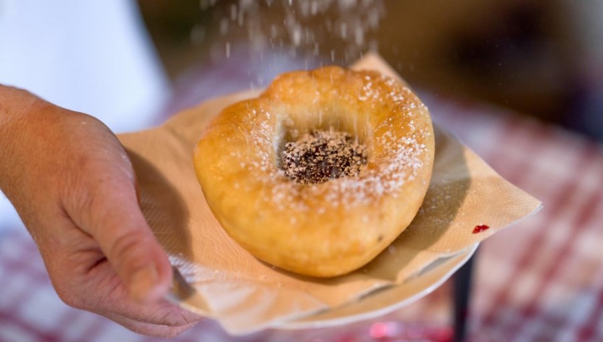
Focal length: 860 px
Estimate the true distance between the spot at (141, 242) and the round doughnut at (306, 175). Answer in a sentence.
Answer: The spot at (141, 242) and the round doughnut at (306, 175) are 92 millimeters apart.
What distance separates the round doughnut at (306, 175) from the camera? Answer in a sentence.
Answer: The distance between the lens and the round doughnut at (306, 175) is 408 millimeters.
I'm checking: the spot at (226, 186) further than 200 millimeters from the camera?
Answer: yes
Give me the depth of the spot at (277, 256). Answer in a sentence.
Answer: Along the camera's viewing axis, the spot at (277, 256) is 377 millimeters out.
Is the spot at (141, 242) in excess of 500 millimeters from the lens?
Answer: no
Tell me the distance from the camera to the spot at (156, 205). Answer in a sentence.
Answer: The camera is separated from the spot at (156, 205) by 419 millimeters.
